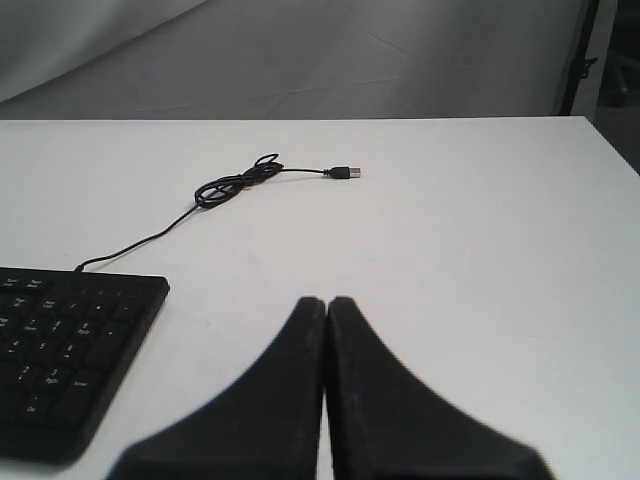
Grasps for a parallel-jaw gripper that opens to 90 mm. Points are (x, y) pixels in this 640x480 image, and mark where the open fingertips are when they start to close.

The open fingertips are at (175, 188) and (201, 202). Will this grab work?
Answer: No

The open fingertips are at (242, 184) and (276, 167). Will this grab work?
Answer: No

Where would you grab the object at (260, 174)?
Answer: [[242, 169], [277, 181]]

